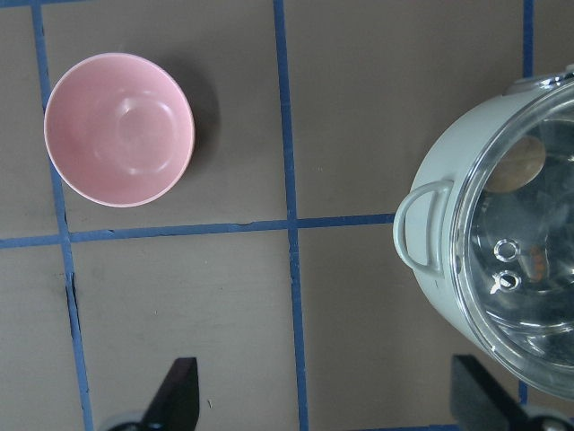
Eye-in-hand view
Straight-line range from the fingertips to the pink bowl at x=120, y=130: 34 cm.
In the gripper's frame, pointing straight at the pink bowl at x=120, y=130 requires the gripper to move up.
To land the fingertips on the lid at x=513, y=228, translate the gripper 20 cm right, 2 cm up and 23 cm forward.
